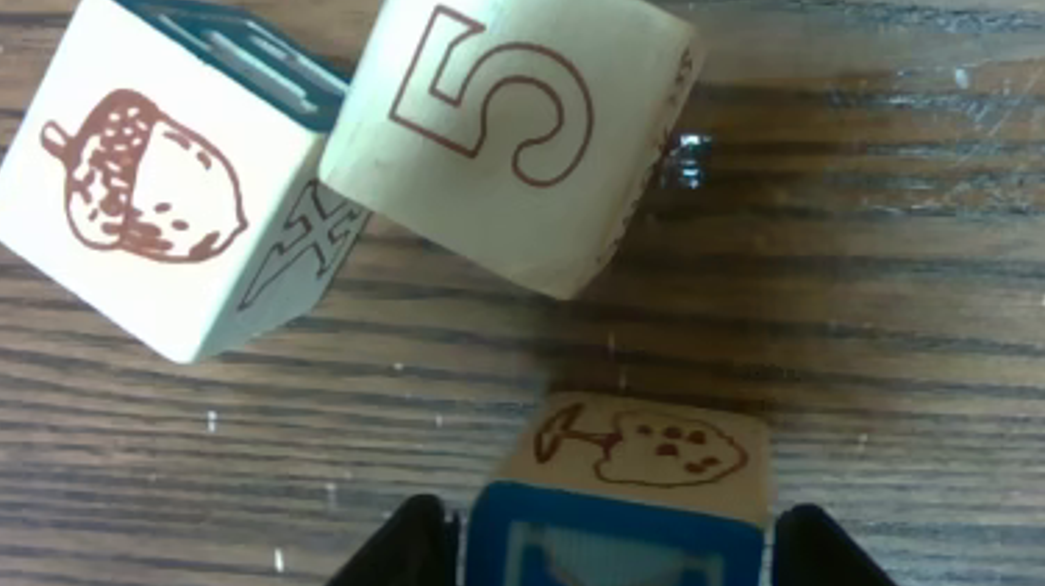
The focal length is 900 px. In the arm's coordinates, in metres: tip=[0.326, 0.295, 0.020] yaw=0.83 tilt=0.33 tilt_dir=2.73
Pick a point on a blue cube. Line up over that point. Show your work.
Blue cube: at (607, 556)
Where the gripper would land: (634, 548)
Error right in the image ≈ -0.001 m
Error up in the image ≈ 0.004 m
Image right, in the arm's axes = (cos(yaw), sin(yaw)) = (cos(0.83), sin(0.83)) = (0.675, 0.738)
Image up, in the arm's axes = (-sin(yaw), cos(yaw)) = (-0.738, 0.675)
Move = error right × image right + error up × image up = -0.001 × (0.675, 0.738) + 0.004 × (-0.738, 0.675) = (-0.004, 0.002) m
Goal = tip + move = (0.326, 0.295) + (-0.004, 0.002) = (0.322, 0.297) m
Length of the move = √((-0.004)² + 0.002²) = 0.004 m
Lined up to begin with (within 0.02 m)? 0.004 < 0.02, so yes
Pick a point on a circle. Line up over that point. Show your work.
Circle: at (640, 451)
Where the gripper would land: (634, 548)
Error right in the image ≈ 0.000 m
Error up in the image ≈ 0.007 m
Image right, in the arm's axes = (cos(yaw), sin(yaw)) = (cos(0.83), sin(0.83)) = (0.675, 0.738)
Image up, in the arm's axes = (-sin(yaw), cos(yaw)) = (-0.738, 0.675)
Move = error right × image right + error up × image up = 0.000 × (0.675, 0.738) + 0.007 × (-0.738, 0.675) = (-0.005, 0.005) m
Goal = tip + move = (0.326, 0.295) + (-0.005, 0.005) = (0.321, 0.300) m
Length of the move = √((-0.005)² + 0.005²) = 0.007 m
Lined up to begin with (within 0.02 m)? 0.007 < 0.02, so yes
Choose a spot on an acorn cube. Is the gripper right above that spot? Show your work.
Acorn cube: at (145, 195)
Where the gripper would land: (634, 548)
Error right in the image ≈ -0.051 m
Error up in the image ≈ 0.037 m
Image right, in the arm's axes = (cos(yaw), sin(yaw)) = (cos(0.83), sin(0.83)) = (0.675, 0.738)
Image up, in the arm's axes = (-sin(yaw), cos(yaw)) = (-0.738, 0.675)
Move = error right × image right + error up × image up = -0.051 × (0.675, 0.738) + 0.037 × (-0.738, 0.675) = (-0.062, -0.013) m
Goal = tip + move = (0.326, 0.295) + (-0.062, -0.013) = (0.264, 0.282) m
Length of the move = √((-0.062)² + (-0.013)²) = 0.063 m
Lined up (within 0.02 m)? 0.063 ≥ 0.02, so no
